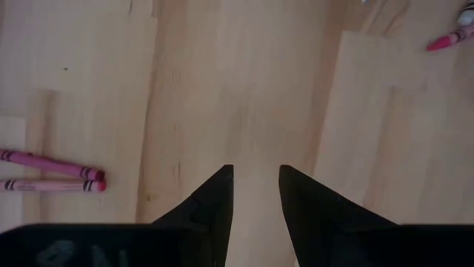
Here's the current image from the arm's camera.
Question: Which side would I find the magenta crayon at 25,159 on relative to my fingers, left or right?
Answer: left

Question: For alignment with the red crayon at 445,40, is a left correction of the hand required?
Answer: no

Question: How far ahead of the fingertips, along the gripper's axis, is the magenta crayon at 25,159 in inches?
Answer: 2.8

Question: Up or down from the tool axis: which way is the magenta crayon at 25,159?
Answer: down

